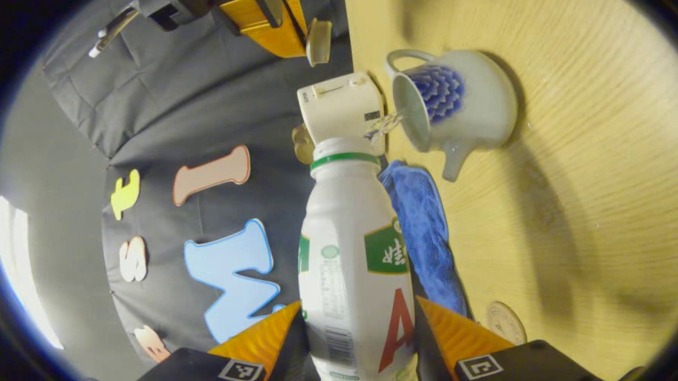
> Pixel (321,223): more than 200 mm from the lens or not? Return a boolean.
False
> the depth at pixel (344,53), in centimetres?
Maybe 74.9 cm.
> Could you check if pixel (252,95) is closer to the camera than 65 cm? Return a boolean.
False
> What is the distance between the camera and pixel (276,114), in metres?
About 0.752 m.
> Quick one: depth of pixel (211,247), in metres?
Maybe 0.644 m.
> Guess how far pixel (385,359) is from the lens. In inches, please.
About 3.3 in from the camera.
